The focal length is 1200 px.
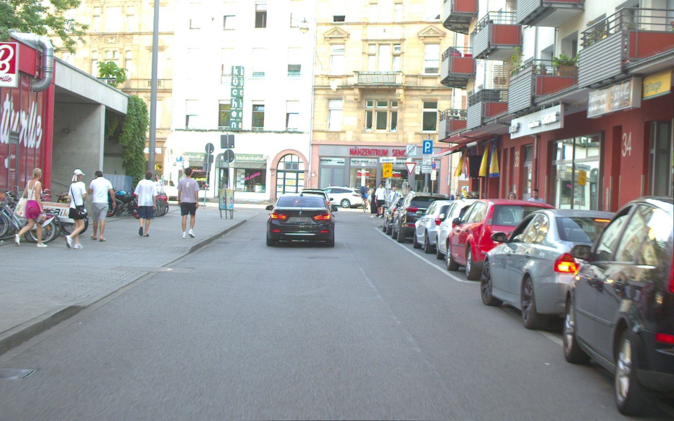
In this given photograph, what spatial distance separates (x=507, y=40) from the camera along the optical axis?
44.0 meters

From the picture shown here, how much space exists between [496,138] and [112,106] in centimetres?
1634

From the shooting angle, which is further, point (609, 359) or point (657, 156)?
point (657, 156)

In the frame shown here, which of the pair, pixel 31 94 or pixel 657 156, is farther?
pixel 31 94

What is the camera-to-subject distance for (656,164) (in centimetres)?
2759

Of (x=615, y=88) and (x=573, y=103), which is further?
(x=573, y=103)

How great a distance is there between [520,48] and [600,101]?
1678 cm

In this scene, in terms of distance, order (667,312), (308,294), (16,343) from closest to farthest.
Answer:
1. (667,312)
2. (16,343)
3. (308,294)

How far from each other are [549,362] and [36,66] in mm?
24506

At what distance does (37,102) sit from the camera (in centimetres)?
3341

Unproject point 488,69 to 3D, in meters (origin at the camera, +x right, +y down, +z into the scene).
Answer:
(6.97, -6.19, 54.72)

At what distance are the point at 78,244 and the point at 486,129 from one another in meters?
24.4

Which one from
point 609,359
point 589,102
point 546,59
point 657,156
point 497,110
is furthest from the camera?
point 497,110

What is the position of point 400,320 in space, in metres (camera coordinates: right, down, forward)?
(0.77, 1.32, 14.05)

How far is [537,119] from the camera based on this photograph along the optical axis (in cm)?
3594

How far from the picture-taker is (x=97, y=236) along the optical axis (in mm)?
30635

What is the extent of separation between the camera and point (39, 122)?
111 feet

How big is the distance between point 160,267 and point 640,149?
503 inches

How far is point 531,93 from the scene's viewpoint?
35767 millimetres

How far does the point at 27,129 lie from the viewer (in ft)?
106

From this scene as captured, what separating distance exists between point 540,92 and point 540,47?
8.64 meters

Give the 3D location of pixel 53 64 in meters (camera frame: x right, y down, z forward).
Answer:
(-7.99, -4.02, 34.16)

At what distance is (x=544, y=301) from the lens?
533 inches
